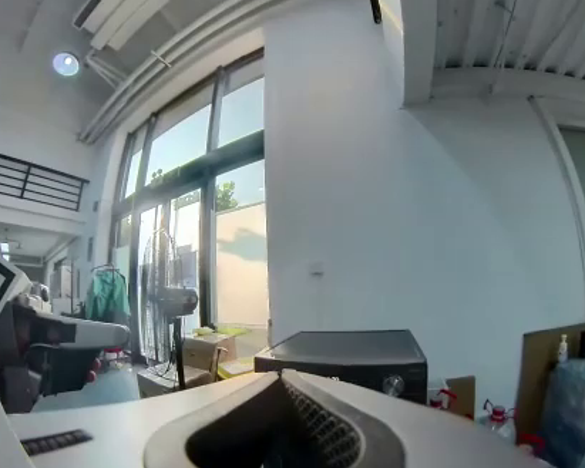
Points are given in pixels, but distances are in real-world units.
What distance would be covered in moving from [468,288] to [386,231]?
2.104 ft

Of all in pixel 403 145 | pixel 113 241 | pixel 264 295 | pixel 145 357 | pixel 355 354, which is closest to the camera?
pixel 355 354

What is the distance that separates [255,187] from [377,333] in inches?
71.60

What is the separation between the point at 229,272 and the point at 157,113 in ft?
12.311

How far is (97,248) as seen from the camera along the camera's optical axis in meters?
3.030

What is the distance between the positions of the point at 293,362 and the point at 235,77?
3.705 meters

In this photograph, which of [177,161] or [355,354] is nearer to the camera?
[355,354]

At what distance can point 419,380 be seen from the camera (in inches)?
19.48

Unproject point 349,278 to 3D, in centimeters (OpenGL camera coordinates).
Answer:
(38.2, -28.8, -138.2)

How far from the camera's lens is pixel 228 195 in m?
2.389

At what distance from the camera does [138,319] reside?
2623 mm

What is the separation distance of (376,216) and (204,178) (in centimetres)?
209.9

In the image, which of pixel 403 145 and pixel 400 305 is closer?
pixel 400 305

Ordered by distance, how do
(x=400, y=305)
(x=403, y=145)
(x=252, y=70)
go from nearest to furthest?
(x=400, y=305)
(x=403, y=145)
(x=252, y=70)

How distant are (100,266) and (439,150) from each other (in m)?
4.856

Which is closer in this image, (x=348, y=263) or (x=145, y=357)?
(x=348, y=263)

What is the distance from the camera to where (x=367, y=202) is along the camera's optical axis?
144.6cm

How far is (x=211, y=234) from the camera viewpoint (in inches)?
92.21

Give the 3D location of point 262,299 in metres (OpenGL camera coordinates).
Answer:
(-0.282, -0.612, -1.931)

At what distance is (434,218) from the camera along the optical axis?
126.1cm

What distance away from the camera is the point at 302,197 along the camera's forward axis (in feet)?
5.374

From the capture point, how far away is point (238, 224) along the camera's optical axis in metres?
2.239

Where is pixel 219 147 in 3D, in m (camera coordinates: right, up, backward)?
(-0.861, 1.066, -2.484)
